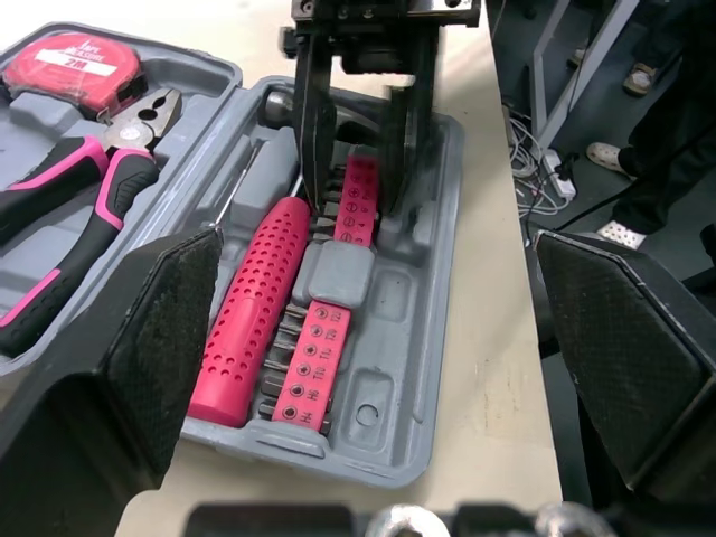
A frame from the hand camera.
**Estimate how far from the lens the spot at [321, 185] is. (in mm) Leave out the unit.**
213

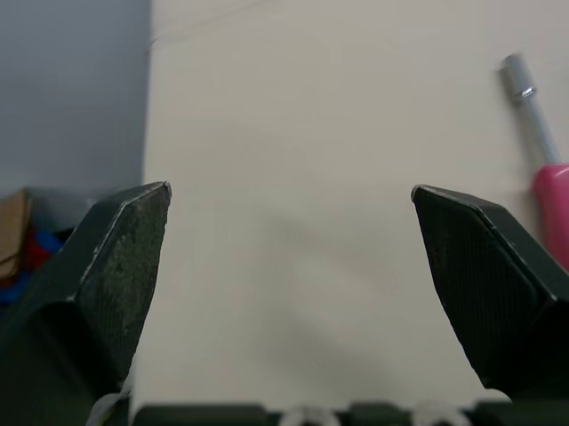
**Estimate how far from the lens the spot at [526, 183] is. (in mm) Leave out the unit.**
172

